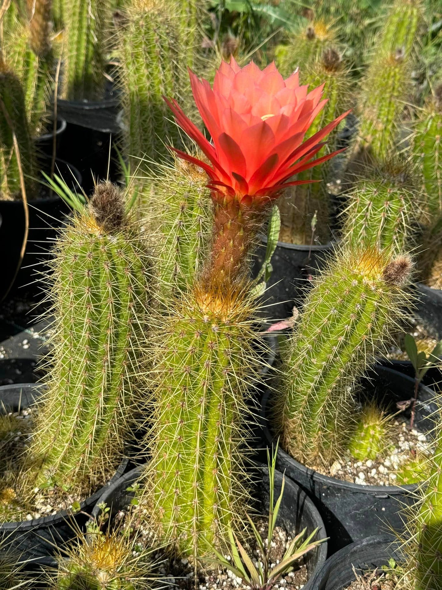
[request] Depth of the point at (1, 73) from the viewer? Use a full sentence.
[reply] Seen from the camera, the point at (1, 73) lies at a depth of 883 millimeters.
[request] Work out how far the cactus at (94, 345) is from the camera's viewpoint. Use a full sentence.
[reply] The image puts the cactus at (94, 345) at a depth of 625 millimeters.
[request] I need the actual distance from the black plastic pot at (354, 498) to the cactus at (94, 345), not the on-screen one. Use a full sentence.
[reply] As the crow flies, the black plastic pot at (354, 498) to the cactus at (94, 345) is 243 millimeters.
[request] In three-dimensional space, how far apart are the point at (194, 383) and the point at (59, 495)? Use a full sentence.
[reply] Measured point to point, the point at (194, 383) and the point at (59, 495) are 175 millimeters apart.
[request] What's the depth of the black plastic pot at (354, 498) in this frame? Use a full sentence.
[reply] In camera coordinates, the black plastic pot at (354, 498) has a depth of 692 millimeters.
[request] the point at (194, 383) or the point at (340, 387) nearer to camera
Use a full sentence.
[reply] Looking at the point at (194, 383) and the point at (340, 387), the camera sits closer to the point at (194, 383).
[request] How far apart, point to point, are the point at (340, 387) and the point at (1, 73)? Use a full sentence.
[reply] distance from the point at (340, 387) to the point at (1, 73) is roughly 479 millimeters
[request] What depth does the camera see the point at (59, 495) at? Use a full sentence.
[reply] Looking through the camera, the point at (59, 495) is about 671 millimeters away.
